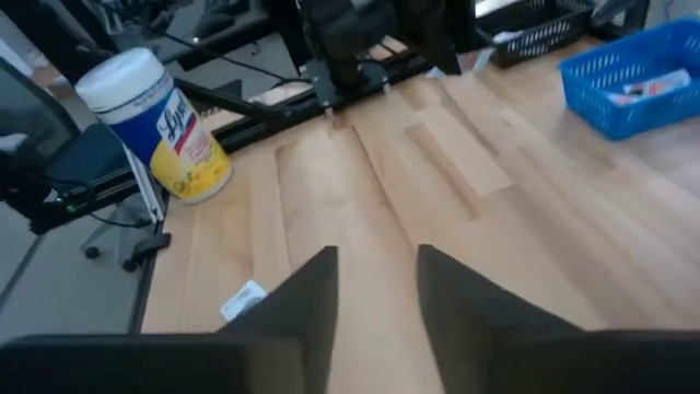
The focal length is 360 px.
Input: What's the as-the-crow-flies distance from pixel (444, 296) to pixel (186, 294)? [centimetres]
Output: 42.5
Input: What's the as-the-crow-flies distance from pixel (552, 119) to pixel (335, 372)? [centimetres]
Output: 39.5
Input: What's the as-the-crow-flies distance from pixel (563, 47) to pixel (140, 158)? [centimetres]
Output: 65.4
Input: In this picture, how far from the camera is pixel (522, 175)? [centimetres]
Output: 39.9
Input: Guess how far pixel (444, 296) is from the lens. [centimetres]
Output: 8.3
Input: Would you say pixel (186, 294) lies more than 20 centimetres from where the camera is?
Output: yes
